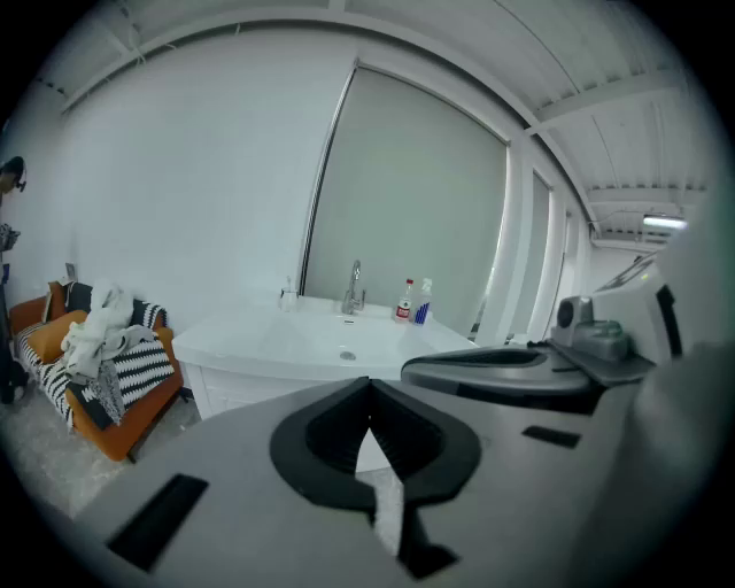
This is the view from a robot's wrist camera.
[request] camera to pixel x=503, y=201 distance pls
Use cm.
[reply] 126.1
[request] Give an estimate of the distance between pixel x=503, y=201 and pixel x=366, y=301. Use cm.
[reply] 157.5
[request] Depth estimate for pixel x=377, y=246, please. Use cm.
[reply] 104.0
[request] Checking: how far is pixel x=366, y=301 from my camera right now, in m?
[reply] 1.093
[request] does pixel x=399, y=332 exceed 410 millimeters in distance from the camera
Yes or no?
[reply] yes
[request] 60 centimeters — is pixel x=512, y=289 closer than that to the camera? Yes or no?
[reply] no
